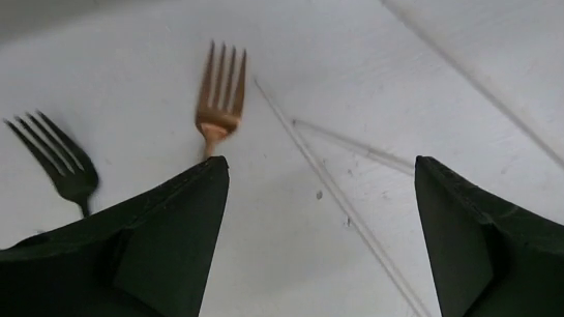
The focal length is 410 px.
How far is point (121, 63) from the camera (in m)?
0.23
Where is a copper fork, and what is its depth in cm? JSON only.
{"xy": [217, 115], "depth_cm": 24.0}
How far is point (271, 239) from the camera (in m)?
0.27
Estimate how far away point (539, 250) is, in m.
0.06
